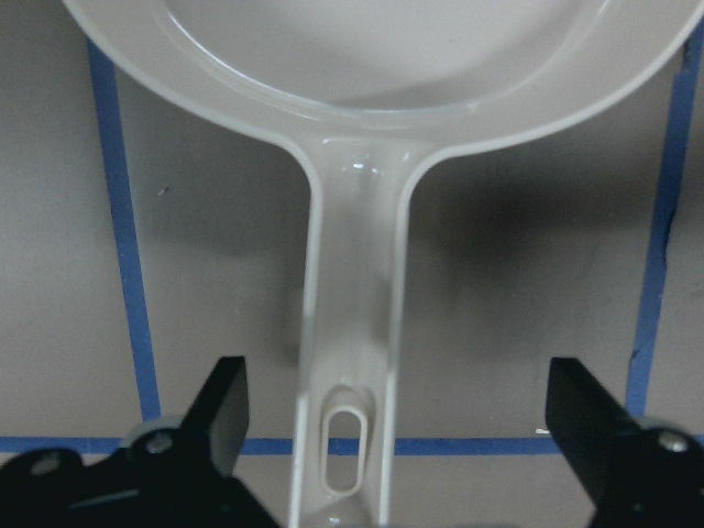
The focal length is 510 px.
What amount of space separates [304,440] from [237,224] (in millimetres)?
100

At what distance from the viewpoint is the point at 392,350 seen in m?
0.181

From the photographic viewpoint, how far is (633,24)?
0.608ft

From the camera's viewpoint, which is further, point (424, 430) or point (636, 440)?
point (424, 430)

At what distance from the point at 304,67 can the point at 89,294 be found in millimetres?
143

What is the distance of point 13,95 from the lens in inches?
8.55

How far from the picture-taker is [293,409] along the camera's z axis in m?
0.247

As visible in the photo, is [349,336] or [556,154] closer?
[349,336]

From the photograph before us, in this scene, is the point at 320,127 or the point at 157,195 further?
the point at 157,195

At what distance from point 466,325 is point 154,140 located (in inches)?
6.37

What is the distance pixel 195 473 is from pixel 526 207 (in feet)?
0.589

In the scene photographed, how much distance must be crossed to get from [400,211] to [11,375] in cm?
20.8

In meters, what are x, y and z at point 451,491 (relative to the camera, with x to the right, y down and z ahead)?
(0.047, 0.114, 0.254)

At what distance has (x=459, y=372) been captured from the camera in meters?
0.240

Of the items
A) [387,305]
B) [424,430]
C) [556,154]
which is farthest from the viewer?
[424,430]

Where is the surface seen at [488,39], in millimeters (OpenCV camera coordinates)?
(51, -87, 197)

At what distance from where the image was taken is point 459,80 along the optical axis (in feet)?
0.665

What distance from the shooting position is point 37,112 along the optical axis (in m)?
0.219

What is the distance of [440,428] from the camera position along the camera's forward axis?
0.808ft

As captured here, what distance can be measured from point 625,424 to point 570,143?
145 mm

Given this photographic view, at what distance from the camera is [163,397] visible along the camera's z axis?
247mm

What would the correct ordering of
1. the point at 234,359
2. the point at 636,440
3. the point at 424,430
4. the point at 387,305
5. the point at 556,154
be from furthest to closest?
the point at 424,430
the point at 556,154
the point at 387,305
the point at 234,359
the point at 636,440

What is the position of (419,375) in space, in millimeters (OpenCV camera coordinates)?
(30, 53, 241)
